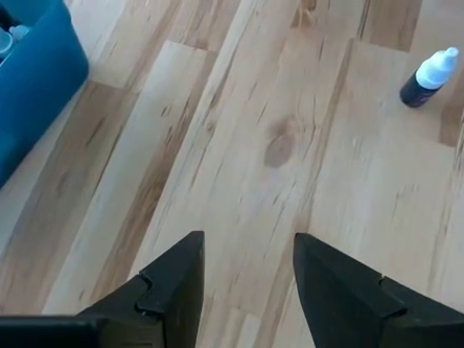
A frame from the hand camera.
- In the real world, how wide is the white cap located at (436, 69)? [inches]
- around 0.6 inches
